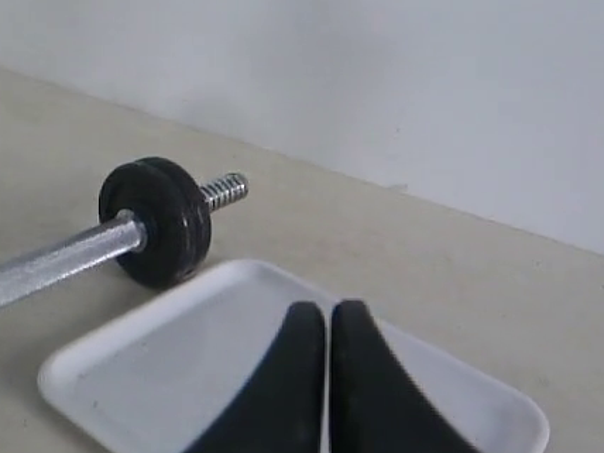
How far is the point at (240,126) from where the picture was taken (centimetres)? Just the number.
78.8
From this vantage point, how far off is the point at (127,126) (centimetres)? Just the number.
80.0
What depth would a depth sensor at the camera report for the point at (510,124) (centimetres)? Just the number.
63.4
